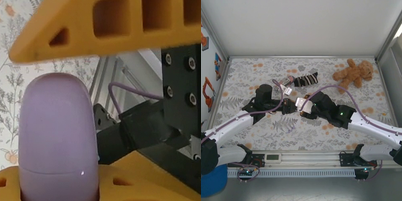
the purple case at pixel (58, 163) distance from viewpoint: 0.072 metres
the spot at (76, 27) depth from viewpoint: 0.079 metres
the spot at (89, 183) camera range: 0.076 metres
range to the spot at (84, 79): 0.606 metres
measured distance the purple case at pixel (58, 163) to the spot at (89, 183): 0.009 metres
